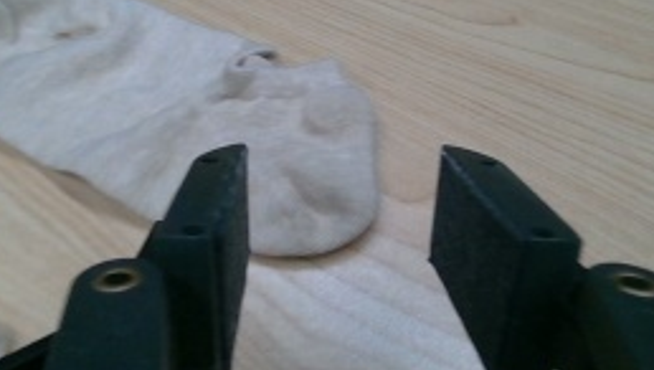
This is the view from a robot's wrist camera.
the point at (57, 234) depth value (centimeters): 16.4
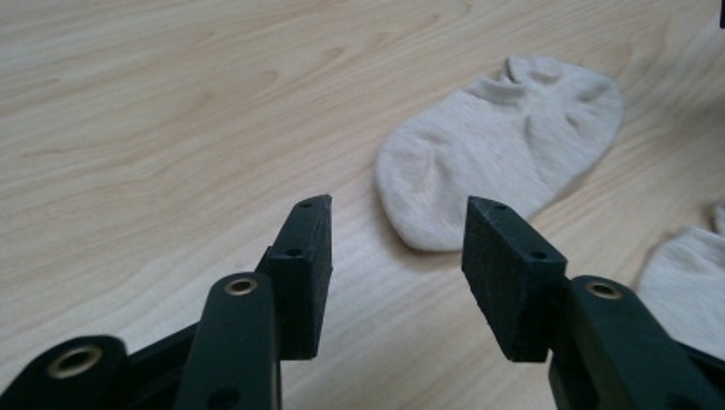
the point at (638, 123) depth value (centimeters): 22.1
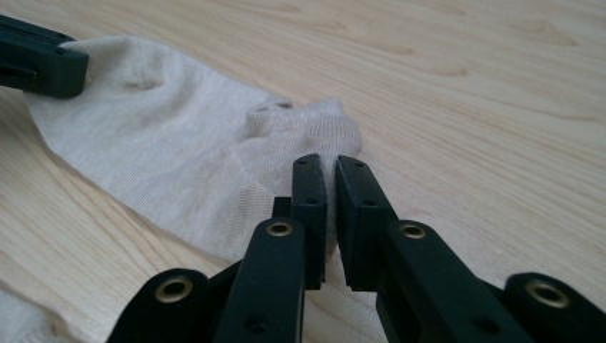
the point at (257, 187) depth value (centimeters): 11.1
